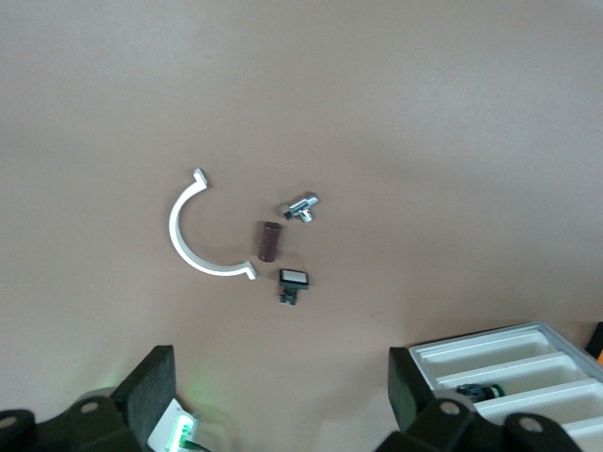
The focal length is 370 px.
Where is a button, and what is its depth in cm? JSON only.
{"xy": [478, 391], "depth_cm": 64.7}
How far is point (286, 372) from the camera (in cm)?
72.4
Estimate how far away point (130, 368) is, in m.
0.684
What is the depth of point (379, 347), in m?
0.725
